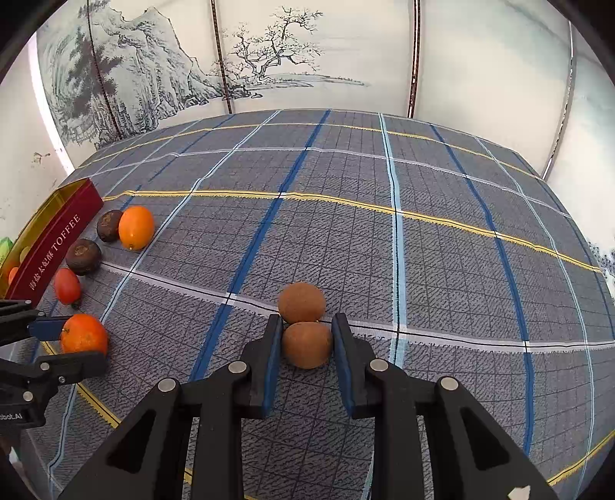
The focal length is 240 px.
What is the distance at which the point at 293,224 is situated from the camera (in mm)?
184

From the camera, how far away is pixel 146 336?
4.95 inches

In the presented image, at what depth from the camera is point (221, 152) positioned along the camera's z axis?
29.4cm

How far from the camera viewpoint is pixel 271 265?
0.159 meters

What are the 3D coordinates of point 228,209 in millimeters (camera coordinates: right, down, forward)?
(-71, -48, 204)

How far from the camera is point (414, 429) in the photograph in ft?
0.152

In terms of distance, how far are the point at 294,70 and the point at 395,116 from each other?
28.1 cm

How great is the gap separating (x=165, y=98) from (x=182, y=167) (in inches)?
20.38

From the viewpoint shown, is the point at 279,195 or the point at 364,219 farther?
the point at 279,195

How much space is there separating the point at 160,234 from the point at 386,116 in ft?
1.421

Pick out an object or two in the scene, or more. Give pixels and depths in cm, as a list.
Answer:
- checked grey-blue tablecloth (384, 239): 16.9 cm
- brown kiwi (306, 344): 10.1 cm

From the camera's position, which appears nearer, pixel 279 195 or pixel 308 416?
pixel 308 416

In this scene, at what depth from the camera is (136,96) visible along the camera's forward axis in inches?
19.09

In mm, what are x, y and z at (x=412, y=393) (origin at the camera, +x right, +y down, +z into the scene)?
(33, 41, 60)

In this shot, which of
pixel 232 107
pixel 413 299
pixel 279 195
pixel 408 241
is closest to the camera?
pixel 413 299

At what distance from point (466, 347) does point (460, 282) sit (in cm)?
4.9

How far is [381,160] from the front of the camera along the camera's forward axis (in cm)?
25.1

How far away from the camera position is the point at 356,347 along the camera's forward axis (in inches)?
3.57
